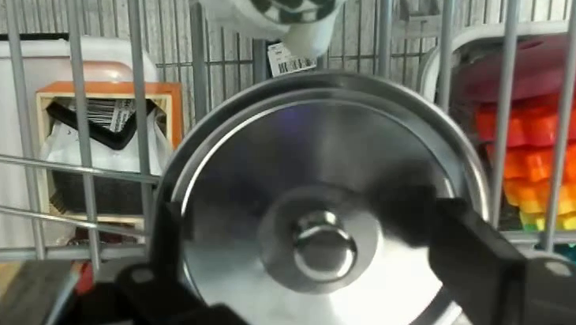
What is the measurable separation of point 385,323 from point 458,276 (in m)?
0.048

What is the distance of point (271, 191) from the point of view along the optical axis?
0.190 metres

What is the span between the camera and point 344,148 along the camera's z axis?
0.616 feet

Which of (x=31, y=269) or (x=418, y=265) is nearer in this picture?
(x=31, y=269)

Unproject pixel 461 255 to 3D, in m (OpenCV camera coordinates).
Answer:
(0.043, 0.024, 0.154)

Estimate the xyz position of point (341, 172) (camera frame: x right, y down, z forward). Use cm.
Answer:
(1.7, 0.3, 18.9)

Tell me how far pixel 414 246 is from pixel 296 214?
0.128ft

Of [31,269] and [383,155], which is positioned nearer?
[31,269]

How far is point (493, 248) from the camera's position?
140mm

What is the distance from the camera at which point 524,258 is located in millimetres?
137

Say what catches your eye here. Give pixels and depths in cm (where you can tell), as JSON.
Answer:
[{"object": "round silver lid", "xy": [249, 145], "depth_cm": 18.5}, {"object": "silver pan", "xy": [387, 86]}]

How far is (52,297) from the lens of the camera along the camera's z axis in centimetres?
10.6

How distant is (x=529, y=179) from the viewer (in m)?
0.605

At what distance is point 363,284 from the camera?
0.638ft

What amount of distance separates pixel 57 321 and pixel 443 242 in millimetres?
106

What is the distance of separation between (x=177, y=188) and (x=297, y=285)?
0.051 meters

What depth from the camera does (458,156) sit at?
0.185m

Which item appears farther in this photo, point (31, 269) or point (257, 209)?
point (257, 209)
